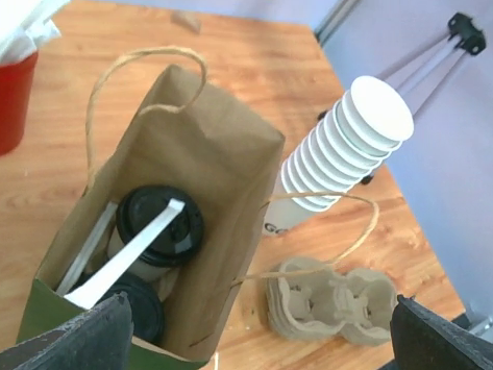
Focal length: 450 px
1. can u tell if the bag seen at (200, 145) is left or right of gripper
Left
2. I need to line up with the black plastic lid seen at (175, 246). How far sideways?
0.087 metres to the left
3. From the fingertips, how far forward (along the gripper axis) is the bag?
0.257 metres
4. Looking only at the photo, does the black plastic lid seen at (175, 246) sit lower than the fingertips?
No
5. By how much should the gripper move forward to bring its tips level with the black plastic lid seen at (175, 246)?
0.200 metres
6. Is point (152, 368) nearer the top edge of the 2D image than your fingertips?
No
